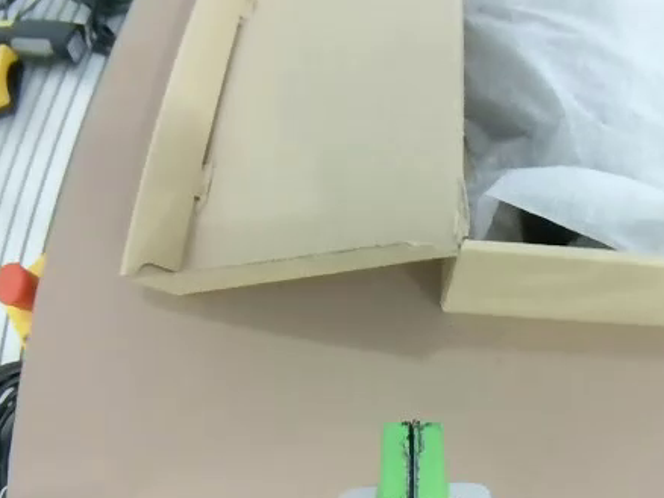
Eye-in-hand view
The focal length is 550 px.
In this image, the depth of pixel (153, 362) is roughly 35.5cm.
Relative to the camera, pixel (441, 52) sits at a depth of 27.2cm.
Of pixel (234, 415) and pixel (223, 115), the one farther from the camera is pixel (223, 115).
